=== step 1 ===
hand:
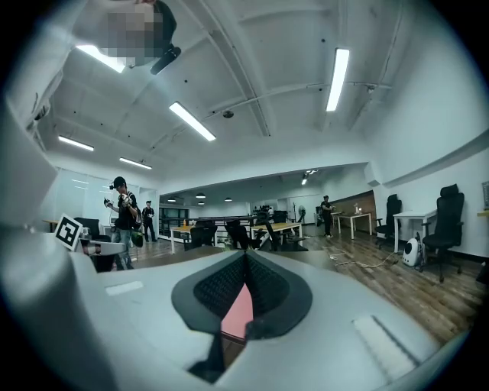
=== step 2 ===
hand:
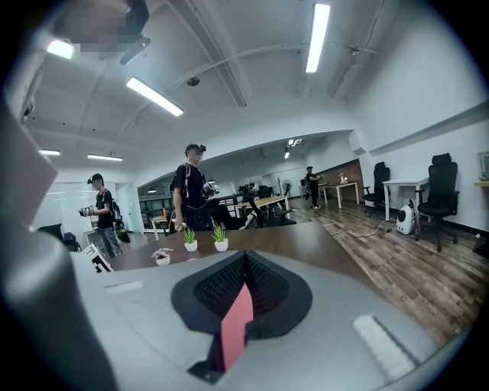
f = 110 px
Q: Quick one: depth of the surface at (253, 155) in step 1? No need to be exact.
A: about 3.2 m
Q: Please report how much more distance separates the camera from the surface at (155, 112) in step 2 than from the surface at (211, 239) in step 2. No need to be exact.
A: about 1.5 m
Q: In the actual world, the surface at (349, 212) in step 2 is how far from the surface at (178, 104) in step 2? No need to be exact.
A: about 5.1 m
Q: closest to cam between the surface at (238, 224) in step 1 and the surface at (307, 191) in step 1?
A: the surface at (238, 224) in step 1
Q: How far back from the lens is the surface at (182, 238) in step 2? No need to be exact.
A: about 0.8 m
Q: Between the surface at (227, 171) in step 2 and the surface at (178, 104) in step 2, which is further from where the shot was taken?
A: the surface at (227, 171) in step 2
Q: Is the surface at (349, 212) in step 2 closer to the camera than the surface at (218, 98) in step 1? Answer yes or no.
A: no
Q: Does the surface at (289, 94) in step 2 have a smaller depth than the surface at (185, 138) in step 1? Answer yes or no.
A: yes
